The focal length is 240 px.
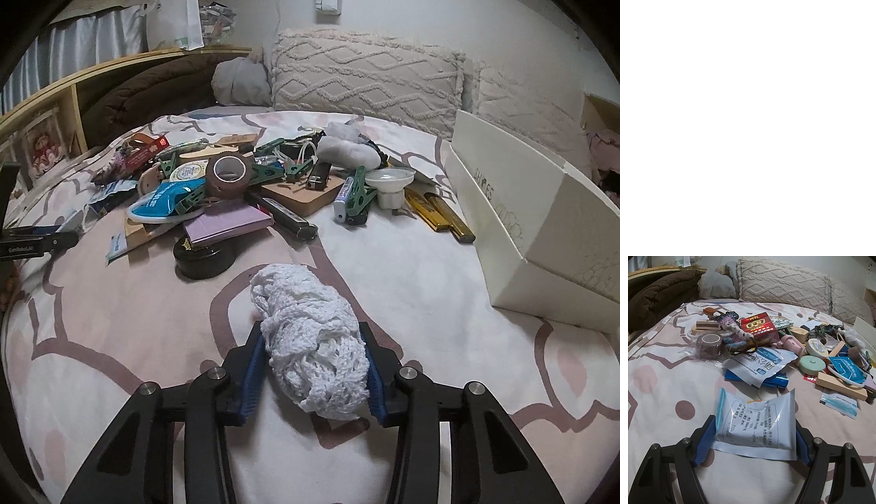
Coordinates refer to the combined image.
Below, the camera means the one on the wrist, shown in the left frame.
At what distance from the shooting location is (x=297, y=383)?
80mm

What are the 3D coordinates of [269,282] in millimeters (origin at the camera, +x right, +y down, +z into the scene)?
(-20, 7, 112)

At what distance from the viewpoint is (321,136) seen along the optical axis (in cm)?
31.2

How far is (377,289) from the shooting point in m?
0.153

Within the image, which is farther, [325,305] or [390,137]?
[390,137]

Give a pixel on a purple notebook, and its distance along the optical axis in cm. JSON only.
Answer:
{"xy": [228, 223], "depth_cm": 17.1}

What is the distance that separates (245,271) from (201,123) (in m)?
0.536

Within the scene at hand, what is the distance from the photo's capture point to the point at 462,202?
0.814ft

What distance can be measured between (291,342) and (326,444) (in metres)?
0.051

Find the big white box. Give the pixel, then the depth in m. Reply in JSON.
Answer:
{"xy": [516, 217], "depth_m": 0.131}

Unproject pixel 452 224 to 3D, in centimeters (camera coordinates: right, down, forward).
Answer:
(13.8, -4.2, 20.4)

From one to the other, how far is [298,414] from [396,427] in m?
0.046

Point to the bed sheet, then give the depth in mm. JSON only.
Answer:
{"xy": [117, 318], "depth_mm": 120}

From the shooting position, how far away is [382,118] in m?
0.627

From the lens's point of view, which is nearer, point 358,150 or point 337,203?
point 337,203

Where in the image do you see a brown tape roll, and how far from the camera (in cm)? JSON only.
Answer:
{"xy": [228, 175], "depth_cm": 19.3}

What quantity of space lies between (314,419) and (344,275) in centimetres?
9.6

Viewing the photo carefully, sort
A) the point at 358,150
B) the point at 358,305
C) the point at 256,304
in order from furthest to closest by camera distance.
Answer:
the point at 358,150 > the point at 358,305 > the point at 256,304

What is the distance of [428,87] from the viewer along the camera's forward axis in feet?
1.754

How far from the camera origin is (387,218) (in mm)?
215

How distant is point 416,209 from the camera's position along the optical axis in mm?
230
